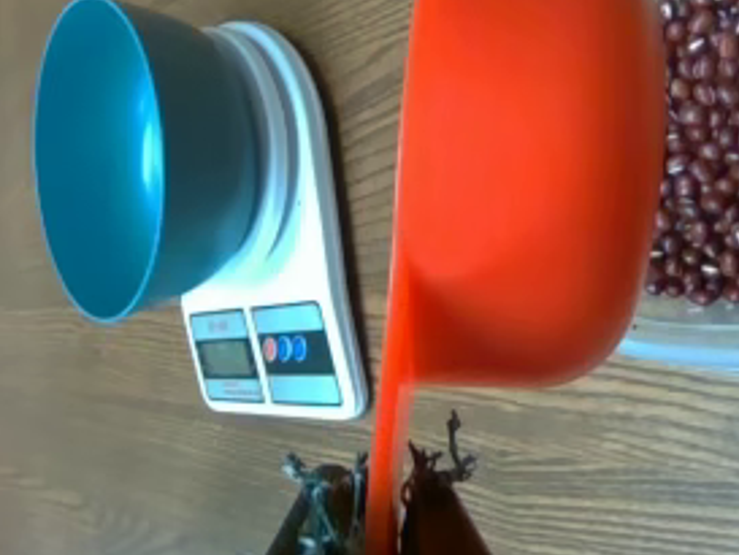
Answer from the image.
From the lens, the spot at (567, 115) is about 85 mm away.
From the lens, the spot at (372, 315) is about 448 mm away.
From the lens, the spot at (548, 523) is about 374 mm away.
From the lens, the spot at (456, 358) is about 91 mm away.
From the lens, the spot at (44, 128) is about 506 mm away.
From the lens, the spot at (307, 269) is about 449 mm away.
